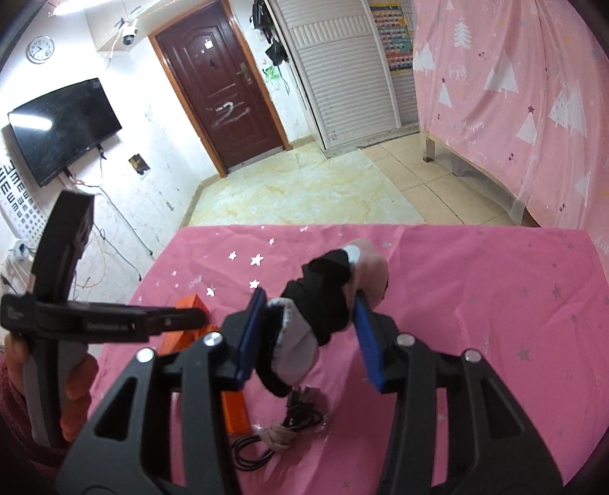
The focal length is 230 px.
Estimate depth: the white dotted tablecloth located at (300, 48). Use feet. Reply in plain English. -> I can't tell, because I don't see any white dotted tablecloth.
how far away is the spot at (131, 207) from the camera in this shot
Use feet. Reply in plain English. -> The z-distance from the camera to the spot at (131, 207) is 4.4 feet.
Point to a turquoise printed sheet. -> I can't find the turquoise printed sheet in this picture.
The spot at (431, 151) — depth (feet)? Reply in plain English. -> The spot at (431, 151) sits 5.0 feet from the camera.
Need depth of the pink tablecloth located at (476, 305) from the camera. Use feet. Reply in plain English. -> In this image, the depth of the pink tablecloth located at (476, 305) is roughly 0.5 feet.
